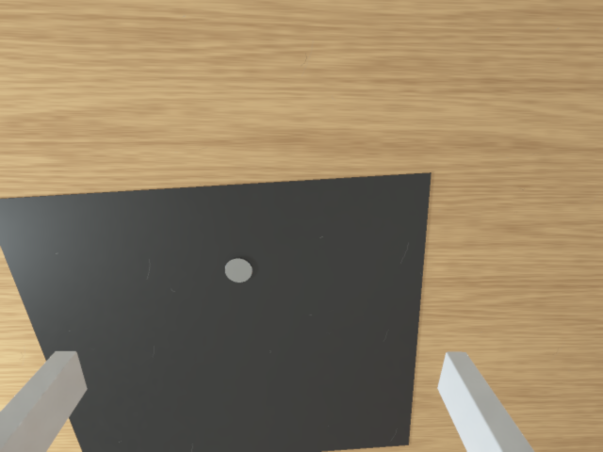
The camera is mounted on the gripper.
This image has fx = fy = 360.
Does the coin at (238, 269) lie left or right of the jaws? Answer: left
Along the approach vector, what's the offset from the TCP to the coin at (238, 269)? (in centimeters) Leave out the unit. Answer: 12.6
Hey, is pixel (60, 237) within 30 cm of your fingertips right now? Reply YES or NO. Answer: YES
If I want the jaws centered on pixel (572, 39) vertically in the wrist view, how far up or down do I go? (in centimeters) Answer: up by 10.1
left or right of the jaws: pixel (364, 445) Answer: right
quick check: pixel (572, 39) left or right of the tool tip Answer: right
24 cm forward along the gripper axis — would that still leave it short of pixel (364, 445)? Reply YES or NO. Answer: NO
